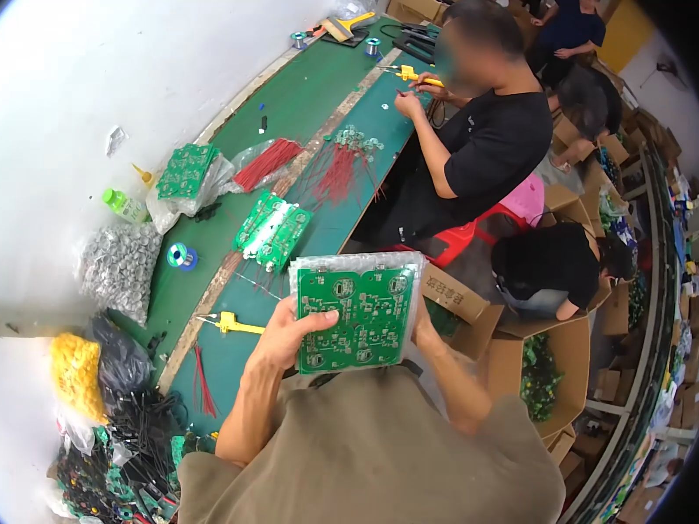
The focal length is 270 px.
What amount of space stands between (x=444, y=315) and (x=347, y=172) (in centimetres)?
98.4

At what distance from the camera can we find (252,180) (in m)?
0.677

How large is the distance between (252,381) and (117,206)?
59.0 centimetres

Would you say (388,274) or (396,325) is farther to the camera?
(396,325)

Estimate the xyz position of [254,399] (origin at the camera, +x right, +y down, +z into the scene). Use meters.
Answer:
(-0.124, 0.186, 0.310)

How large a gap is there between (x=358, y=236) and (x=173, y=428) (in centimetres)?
84.3

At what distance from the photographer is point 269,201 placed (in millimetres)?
633

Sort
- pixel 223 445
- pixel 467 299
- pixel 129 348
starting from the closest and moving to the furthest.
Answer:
1. pixel 223 445
2. pixel 129 348
3. pixel 467 299

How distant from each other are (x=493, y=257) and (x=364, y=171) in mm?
854

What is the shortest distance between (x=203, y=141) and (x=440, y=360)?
869mm

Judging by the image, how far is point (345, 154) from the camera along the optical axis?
0.713 m

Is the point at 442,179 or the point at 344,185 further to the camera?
the point at 344,185

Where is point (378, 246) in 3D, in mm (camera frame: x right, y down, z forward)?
(95, -52, 889)

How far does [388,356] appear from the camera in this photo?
36.5cm

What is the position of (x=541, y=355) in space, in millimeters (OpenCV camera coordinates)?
(1106, 510, 1161)

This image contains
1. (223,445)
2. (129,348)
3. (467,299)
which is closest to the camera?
(223,445)

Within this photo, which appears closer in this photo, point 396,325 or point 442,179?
point 396,325

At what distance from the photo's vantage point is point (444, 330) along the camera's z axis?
140.5 centimetres

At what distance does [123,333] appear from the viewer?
21.69 inches

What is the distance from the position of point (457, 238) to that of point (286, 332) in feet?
2.882

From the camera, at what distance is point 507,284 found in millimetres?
1128

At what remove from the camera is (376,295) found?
32.1cm

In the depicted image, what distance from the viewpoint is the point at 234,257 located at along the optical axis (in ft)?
2.110
